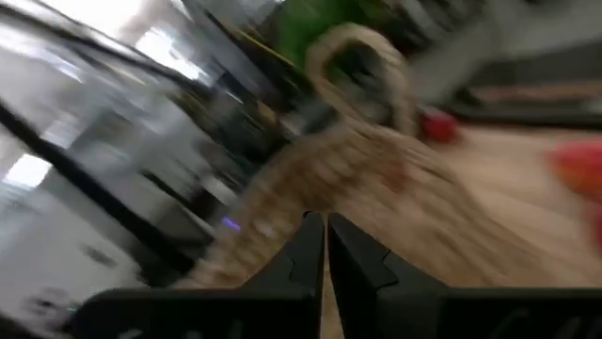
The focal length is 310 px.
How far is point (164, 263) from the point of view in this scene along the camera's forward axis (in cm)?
76.8

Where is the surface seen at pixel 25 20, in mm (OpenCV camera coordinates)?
(-1536, -854, 1707)

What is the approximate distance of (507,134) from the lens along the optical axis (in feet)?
1.705

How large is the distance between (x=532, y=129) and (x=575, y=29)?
2.641 m

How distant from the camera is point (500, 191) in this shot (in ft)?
1.408

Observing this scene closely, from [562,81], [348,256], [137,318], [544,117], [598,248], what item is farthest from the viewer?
[562,81]

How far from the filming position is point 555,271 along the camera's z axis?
12.08 inches

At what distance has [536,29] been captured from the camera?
2.666m

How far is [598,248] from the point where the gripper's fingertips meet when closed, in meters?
0.343

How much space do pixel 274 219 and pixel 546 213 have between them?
340 mm

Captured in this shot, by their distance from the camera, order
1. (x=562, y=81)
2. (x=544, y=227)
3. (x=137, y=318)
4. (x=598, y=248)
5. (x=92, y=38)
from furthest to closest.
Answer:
(x=92, y=38) > (x=562, y=81) > (x=544, y=227) > (x=598, y=248) > (x=137, y=318)

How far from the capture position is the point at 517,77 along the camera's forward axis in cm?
228.8

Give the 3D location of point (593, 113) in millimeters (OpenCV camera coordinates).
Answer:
(400, -79, 410)

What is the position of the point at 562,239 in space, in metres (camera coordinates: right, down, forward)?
(0.283, 0.072, 0.322)

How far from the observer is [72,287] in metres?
4.230

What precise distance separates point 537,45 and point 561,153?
284.2 centimetres

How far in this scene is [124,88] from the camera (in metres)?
4.734

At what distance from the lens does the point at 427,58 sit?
4.203m

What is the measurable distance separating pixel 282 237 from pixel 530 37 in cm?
325.7

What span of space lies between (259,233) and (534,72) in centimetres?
262.3

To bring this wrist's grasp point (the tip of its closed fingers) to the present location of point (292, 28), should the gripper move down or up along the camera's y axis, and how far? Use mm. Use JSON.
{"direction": "up", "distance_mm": 291}

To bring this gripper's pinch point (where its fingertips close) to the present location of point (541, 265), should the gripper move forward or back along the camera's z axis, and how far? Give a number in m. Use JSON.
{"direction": "forward", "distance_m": 0.210}

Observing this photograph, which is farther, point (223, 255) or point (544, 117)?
point (544, 117)

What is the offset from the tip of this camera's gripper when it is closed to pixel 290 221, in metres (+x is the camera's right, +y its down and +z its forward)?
(-0.023, 0.058, 0.361)

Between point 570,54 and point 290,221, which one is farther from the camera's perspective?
point 570,54

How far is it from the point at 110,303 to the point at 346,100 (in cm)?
32.7

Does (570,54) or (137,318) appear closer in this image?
(137,318)
